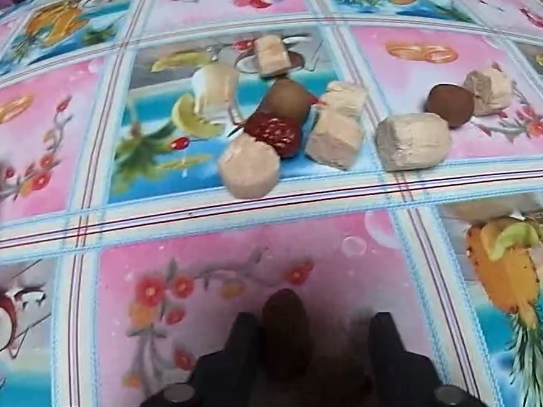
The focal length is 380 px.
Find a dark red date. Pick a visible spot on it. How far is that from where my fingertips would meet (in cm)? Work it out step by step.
Where the fingertips would meet: at (310, 328), depth ≈ 13.1 cm
Dark red date: at (282, 338), depth ≈ 12.0 cm
Ahead = object depth − fingertip depth = 12.0 − 13.1 = -1.1 cm
Right of the fingertips ≈ -0.9 cm
Down from the fingertips ≈ 0.1 cm
Straight-line distance = √(ahead² + right² + down²) = √((-1.1)² + (-0.9)² + 0.1²) = 1.4 cm
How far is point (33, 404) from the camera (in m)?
0.10
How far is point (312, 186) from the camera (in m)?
0.16
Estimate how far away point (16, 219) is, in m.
0.14
